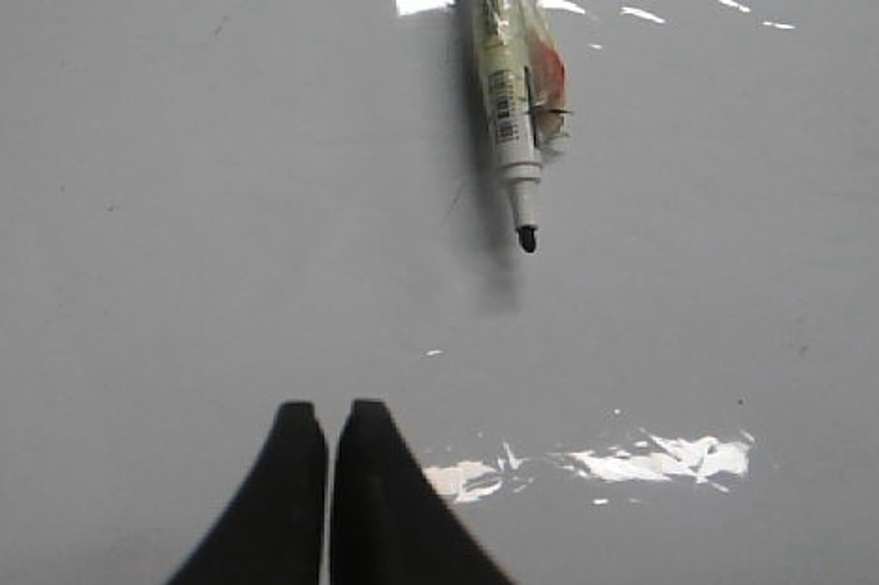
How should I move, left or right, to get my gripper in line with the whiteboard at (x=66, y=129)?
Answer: left
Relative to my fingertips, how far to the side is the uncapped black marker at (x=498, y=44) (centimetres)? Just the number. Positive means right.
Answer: 5.5
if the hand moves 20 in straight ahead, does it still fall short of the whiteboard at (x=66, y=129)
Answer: no
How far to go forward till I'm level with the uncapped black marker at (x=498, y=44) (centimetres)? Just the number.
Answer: 19.2
